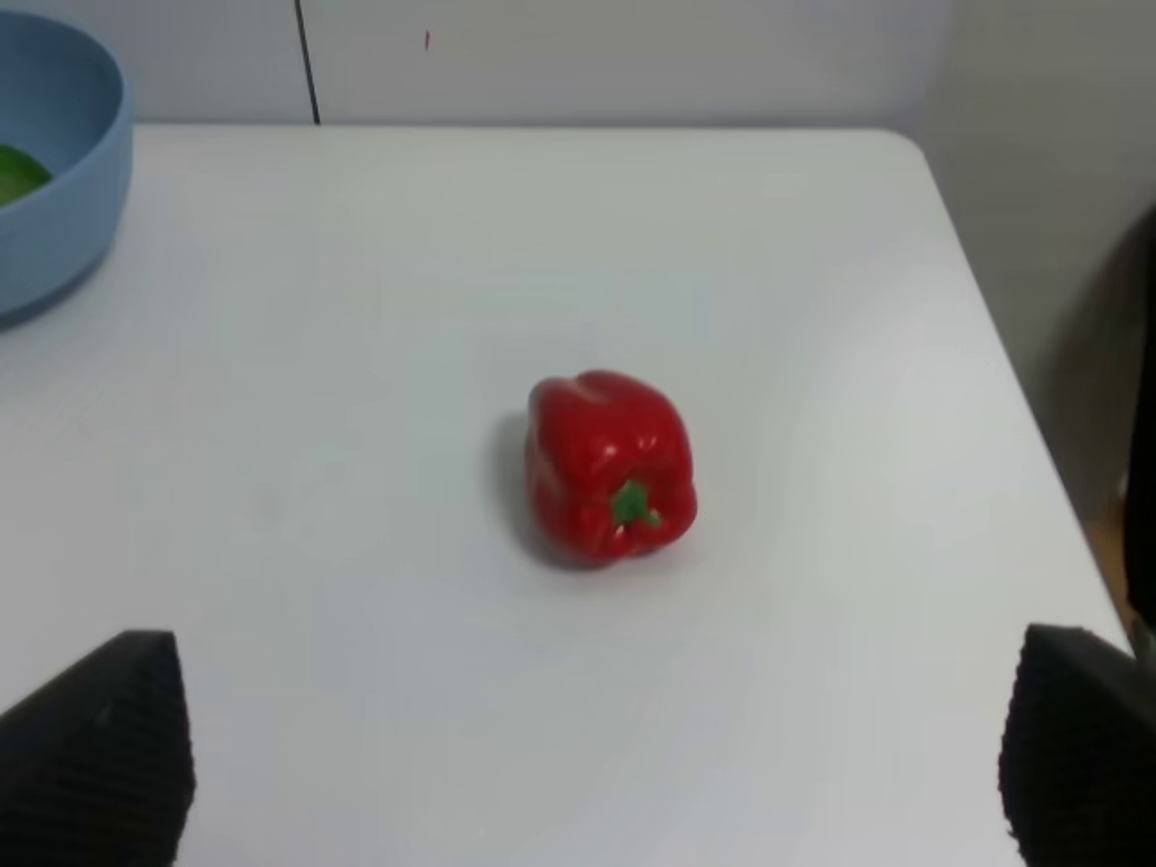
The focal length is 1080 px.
For the lobed red pepper at (607, 447) to reach the location of the bowl at (65, 100), what distances along the camera's left/right, up/down and forward/back are needed?
[1] 28.9 centimetres right / 18.7 centimetres down / 15.1 centimetres forward
[2] 28.9 centimetres right / 18.7 centimetres up / 15.1 centimetres forward
[3] 28.9 centimetres left / 18.7 centimetres up / 15.1 centimetres forward
[4] 28.9 centimetres left / 18.7 centimetres down / 15.1 centimetres forward
3
Does the lobed red pepper measure wider than 5 centimetres?
[1] Yes
[2] No
1
